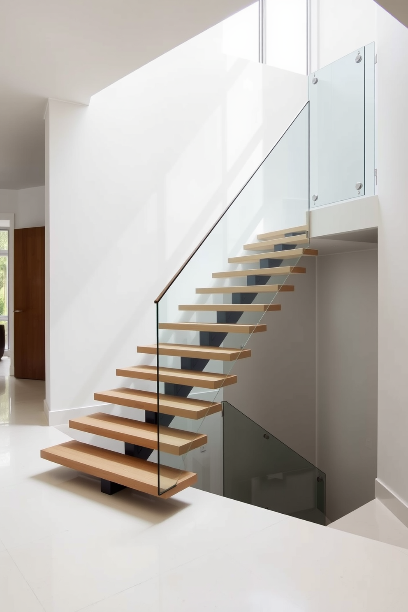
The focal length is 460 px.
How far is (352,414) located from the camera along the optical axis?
628 cm

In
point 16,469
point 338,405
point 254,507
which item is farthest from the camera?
point 338,405

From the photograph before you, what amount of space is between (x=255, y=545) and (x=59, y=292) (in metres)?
3.18

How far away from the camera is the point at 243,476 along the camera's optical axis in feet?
16.8

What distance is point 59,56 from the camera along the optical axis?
3.73 meters

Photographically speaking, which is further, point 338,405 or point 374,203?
point 338,405

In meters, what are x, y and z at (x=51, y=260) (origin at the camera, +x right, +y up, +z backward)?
(-1.53, 0.45, -4.62)

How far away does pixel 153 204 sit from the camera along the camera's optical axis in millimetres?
5250

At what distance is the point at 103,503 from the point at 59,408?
6.34ft

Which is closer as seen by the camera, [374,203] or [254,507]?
[254,507]

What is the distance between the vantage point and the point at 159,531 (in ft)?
8.42

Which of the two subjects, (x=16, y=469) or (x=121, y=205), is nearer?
(x=16, y=469)

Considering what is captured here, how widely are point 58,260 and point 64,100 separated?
1.60 metres

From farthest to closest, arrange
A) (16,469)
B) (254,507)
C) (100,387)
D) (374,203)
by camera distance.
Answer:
(100,387) > (374,203) > (16,469) > (254,507)

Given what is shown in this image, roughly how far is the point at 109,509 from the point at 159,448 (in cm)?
47

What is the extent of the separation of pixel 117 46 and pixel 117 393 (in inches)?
113

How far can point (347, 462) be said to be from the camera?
634 centimetres

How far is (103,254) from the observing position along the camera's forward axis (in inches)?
193

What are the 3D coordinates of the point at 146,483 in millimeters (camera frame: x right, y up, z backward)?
(-355, -1100, -2854)

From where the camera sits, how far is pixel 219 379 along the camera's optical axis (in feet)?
11.3

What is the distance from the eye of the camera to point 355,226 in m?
4.39

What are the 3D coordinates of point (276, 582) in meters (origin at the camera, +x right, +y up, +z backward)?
(0.32, -1.24, -2.07)

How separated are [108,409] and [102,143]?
2845 millimetres
